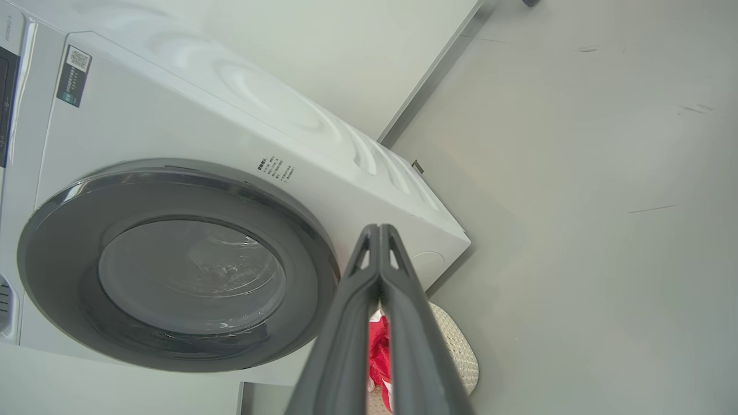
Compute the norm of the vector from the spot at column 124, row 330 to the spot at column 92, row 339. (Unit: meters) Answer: 0.047
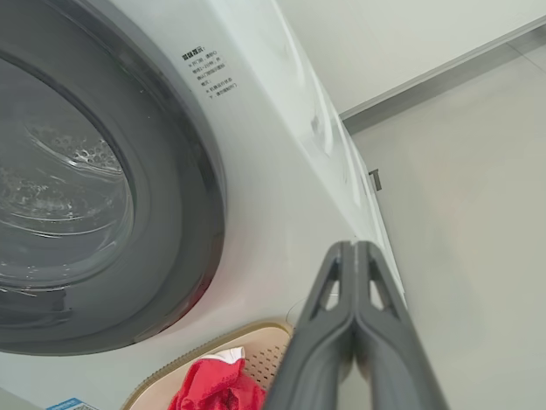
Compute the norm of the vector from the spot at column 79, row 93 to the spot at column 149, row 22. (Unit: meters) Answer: 0.087
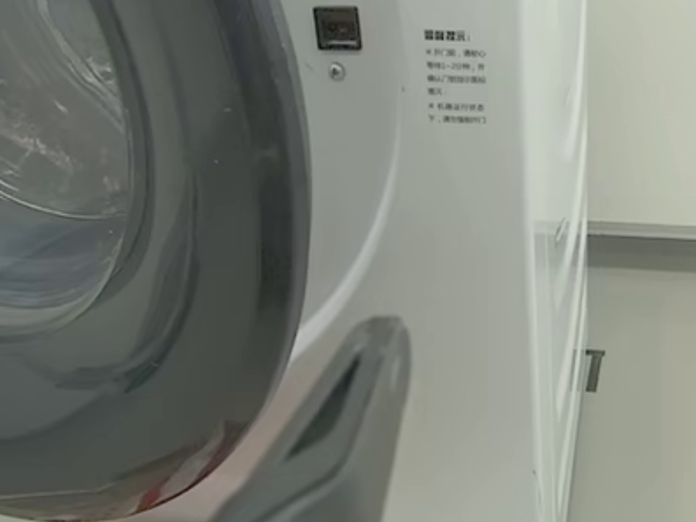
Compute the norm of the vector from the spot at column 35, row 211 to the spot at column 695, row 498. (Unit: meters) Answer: 0.586
